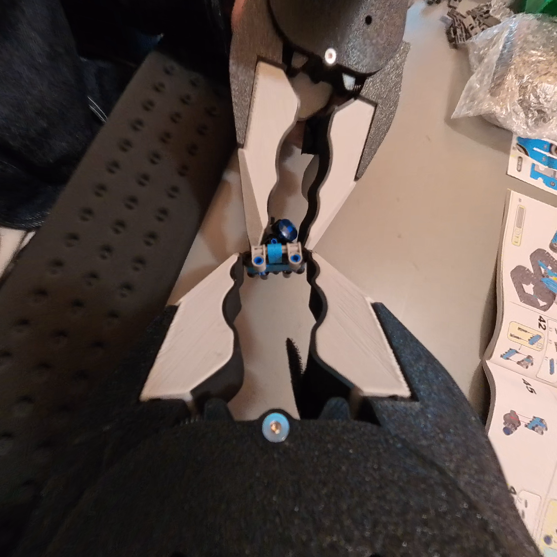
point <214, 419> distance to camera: 56 mm
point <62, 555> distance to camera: 36 mm
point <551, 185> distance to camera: 258 mm
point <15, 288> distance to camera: 157 mm
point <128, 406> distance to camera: 59 mm
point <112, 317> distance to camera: 168 mm
